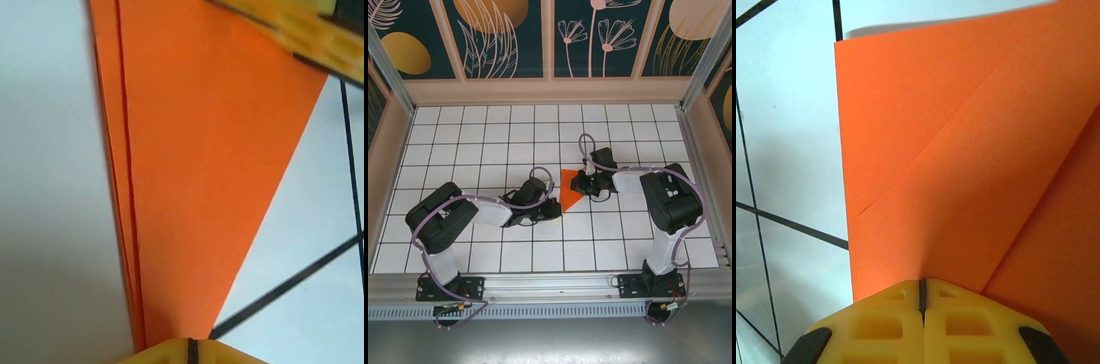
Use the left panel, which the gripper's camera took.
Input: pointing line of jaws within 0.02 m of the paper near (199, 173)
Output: No
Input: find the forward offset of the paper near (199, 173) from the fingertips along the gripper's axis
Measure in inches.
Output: 1.1 in
